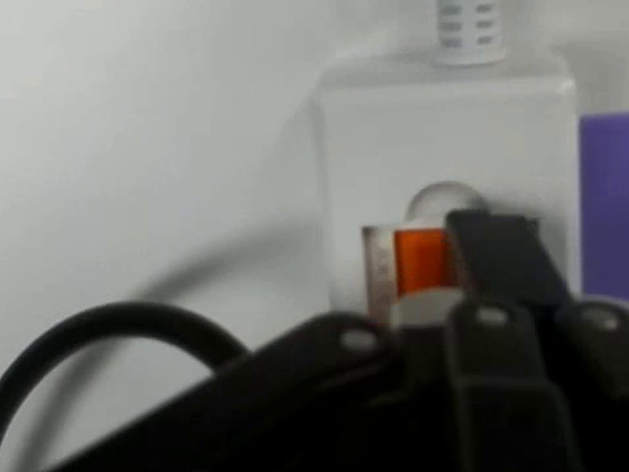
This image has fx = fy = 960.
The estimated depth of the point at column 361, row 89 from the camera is 0.179 m.
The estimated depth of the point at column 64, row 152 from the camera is 0.230 m.
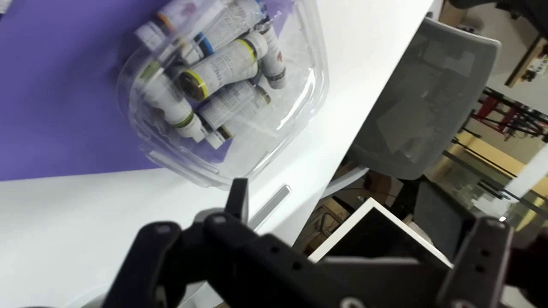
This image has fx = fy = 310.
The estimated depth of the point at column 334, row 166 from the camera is 0.637 m.
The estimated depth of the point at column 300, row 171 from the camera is 0.544 m.
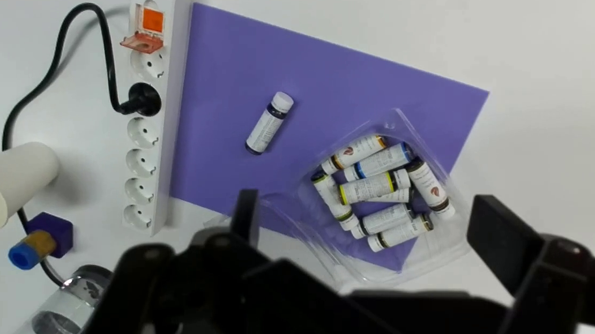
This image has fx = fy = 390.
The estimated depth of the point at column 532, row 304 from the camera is 0.085 m.
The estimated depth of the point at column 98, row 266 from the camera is 0.639 m.
